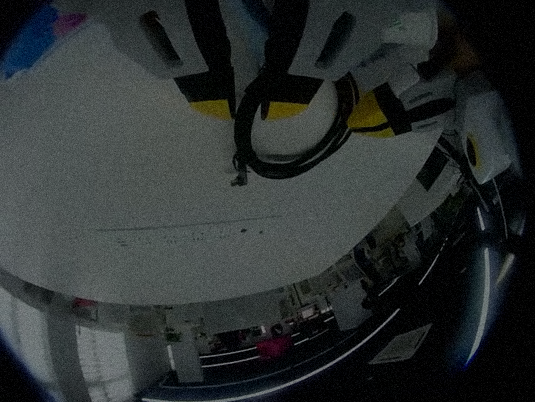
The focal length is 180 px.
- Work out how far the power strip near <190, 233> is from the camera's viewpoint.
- 9.8 inches
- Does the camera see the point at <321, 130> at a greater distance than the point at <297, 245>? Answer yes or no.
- no
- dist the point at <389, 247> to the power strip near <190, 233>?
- 200.7 inches
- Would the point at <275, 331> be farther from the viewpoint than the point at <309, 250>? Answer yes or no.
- yes
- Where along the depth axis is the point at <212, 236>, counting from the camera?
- 10.7 inches
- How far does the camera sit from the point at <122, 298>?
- 19.0 inches
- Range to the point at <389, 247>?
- 136.7 inches
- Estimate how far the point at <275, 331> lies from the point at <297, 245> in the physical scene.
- 111.3 inches
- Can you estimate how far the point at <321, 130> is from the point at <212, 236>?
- 8.5 inches
